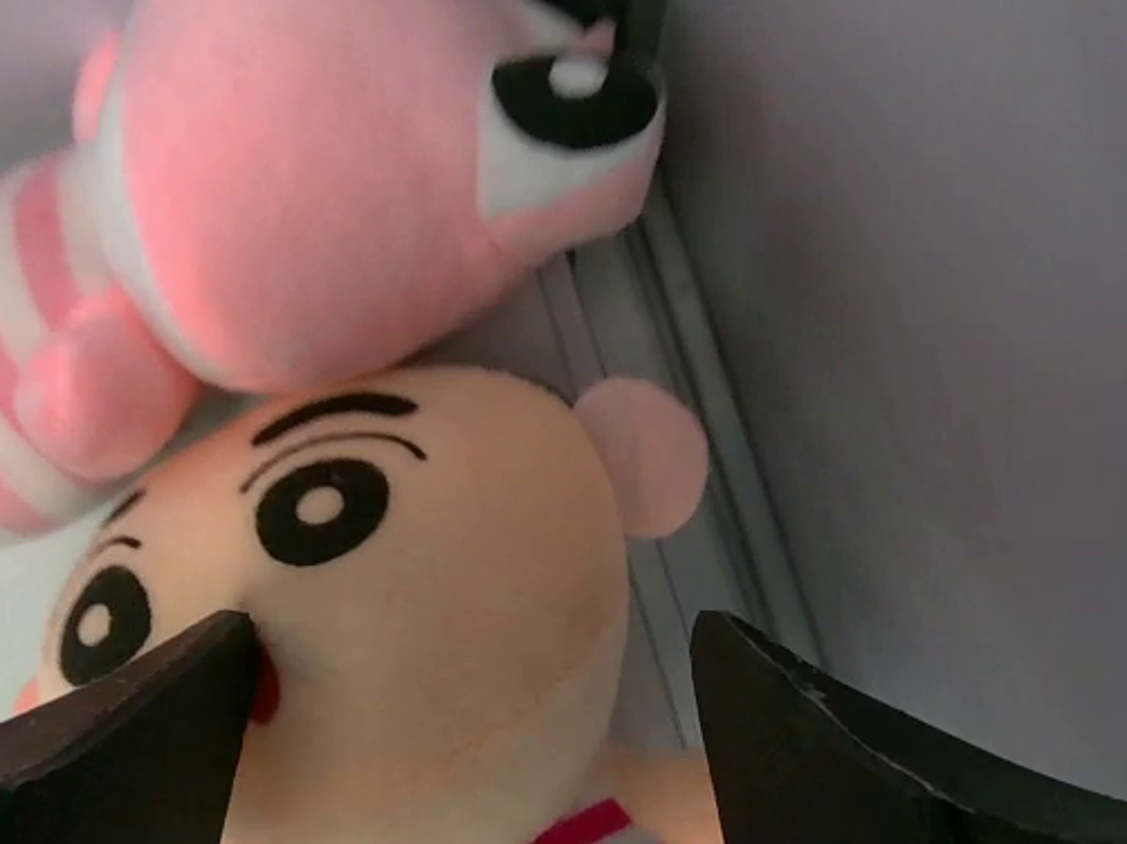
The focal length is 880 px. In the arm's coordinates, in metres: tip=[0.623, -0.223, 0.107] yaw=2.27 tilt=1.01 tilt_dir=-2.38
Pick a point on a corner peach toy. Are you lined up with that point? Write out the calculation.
Corner peach toy: at (405, 638)
Going straight down, the gripper lands at: (471, 629)
Error right in the picture ≈ -0.009 m
Error up in the picture ≈ -0.001 m
Picture right, in the arm's axes = (cos(yaw), sin(yaw)) = (cos(2.27), sin(2.27)) = (-0.644, 0.765)
Picture up, in the arm's axes = (-sin(yaw), cos(yaw)) = (-0.765, -0.644)
Move = error right * picture right + error up * picture up = -0.009 * (-0.644, 0.765) + (-0.001) * (-0.765, -0.644) = (0.007, -0.006) m
Target = tip + move = (0.623, -0.223) + (0.007, -0.006) = (0.630, -0.229) m
Length of the move = sqrt(0.007^2 + (-0.006)^2) = 0.009 m
Lined up (within 0.02 m)? 0.009 < 0.02, so yes
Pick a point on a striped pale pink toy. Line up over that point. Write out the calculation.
Striped pale pink toy: at (270, 212)
Going straight down, the gripper lands at: (471, 629)
Error right in the picture ≈ -0.032 m
Error up in the picture ≈ 0.067 m
Picture right, in the arm's axes = (cos(yaw), sin(yaw)) = (cos(2.27), sin(2.27)) = (-0.644, 0.765)
Picture up, in the arm's axes = (-sin(yaw), cos(yaw)) = (-0.765, -0.644)
Move = error right * picture right + error up * picture up = -0.032 * (-0.644, 0.765) + 0.067 * (-0.765, -0.644) = (-0.031, -0.068) m
Target = tip + move = (0.623, -0.223) + (-0.031, -0.068) = (0.592, -0.291) m
Length of the move = sqrt((-0.031)^2 + (-0.068)^2) = 0.075 m
Lined up already (within 0.02 m)? 0.075 >= 0.02, so no
